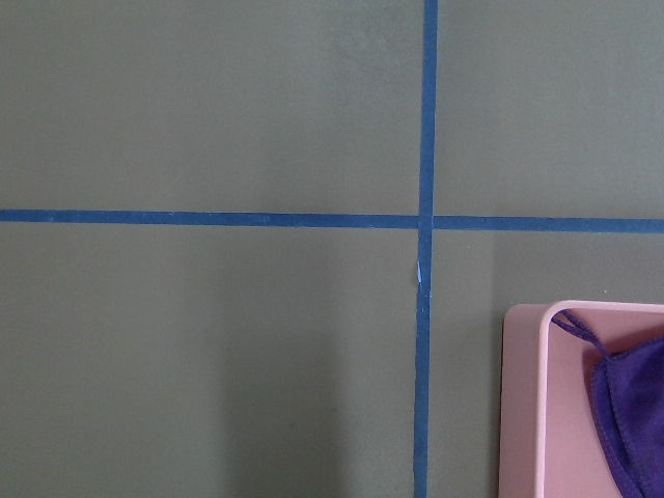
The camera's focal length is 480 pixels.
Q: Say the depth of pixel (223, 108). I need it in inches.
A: 14.5 in.
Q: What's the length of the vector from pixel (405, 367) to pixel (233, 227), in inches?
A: 6.5 in.
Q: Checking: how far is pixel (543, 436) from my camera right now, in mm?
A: 246 mm.
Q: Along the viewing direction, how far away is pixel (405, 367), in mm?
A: 352 mm.
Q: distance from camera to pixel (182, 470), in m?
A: 0.362 m.
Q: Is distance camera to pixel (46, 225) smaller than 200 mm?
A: Nope.
